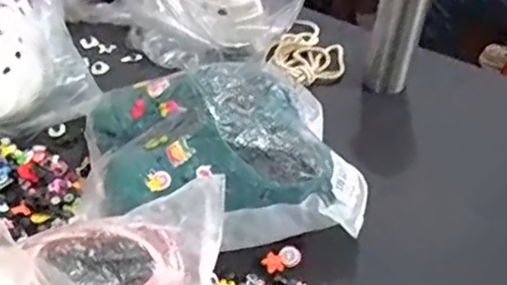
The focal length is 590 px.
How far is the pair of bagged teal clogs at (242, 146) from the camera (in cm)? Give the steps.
Endpoints: (88, 183), (368, 185)
True size ≈ 33.4 cm
Apparent size = √((368 − 88)² + (185 − 183)²) = 280 px
Distance = focal length × true size / apparent size = 590 × 33.4 / 280 = 70.4 cm
